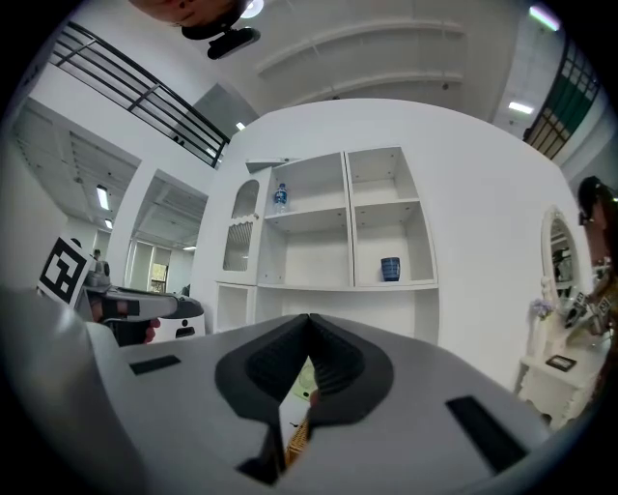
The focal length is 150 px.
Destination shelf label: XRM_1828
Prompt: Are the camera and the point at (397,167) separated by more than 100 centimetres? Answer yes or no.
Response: No.

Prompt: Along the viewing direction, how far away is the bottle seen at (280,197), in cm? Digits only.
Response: 75.5

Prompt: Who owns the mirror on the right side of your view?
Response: I can't tell from the photo who owns the mirror.

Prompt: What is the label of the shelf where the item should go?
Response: The destination shelf label is XRM_1828.

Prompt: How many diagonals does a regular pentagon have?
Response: A regular pentagon has five diagonals.

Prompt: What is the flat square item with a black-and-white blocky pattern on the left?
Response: A printed fiducial marker

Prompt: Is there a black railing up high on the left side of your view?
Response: Yes, there is a black railing at the upper left.

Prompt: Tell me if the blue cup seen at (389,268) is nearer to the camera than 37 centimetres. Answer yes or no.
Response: No.

